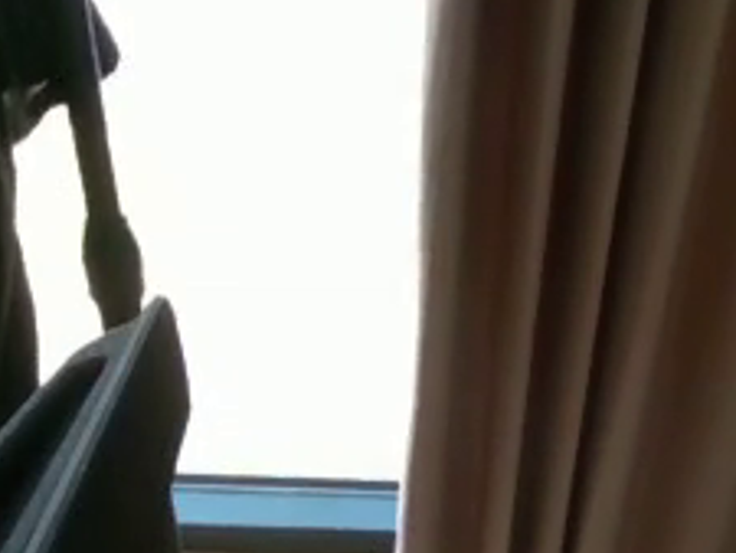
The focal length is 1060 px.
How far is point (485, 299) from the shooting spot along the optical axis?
3.410ft

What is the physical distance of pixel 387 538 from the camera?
1473mm

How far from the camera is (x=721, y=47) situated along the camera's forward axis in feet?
2.908

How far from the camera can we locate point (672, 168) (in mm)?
922

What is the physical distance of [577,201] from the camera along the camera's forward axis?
959 millimetres

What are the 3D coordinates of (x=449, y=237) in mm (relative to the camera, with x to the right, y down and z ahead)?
(77, -35, 993)

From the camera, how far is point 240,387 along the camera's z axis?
1607 mm

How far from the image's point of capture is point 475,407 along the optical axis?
43.66 inches

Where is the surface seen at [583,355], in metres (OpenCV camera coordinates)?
(0.214, 0.079, 1.030)

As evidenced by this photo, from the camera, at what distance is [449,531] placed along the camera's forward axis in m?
1.201

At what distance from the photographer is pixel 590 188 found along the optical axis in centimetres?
94.5

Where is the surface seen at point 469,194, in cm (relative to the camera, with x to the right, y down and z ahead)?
(9.4, -7.3, 97.3)

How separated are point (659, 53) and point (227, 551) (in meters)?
0.945
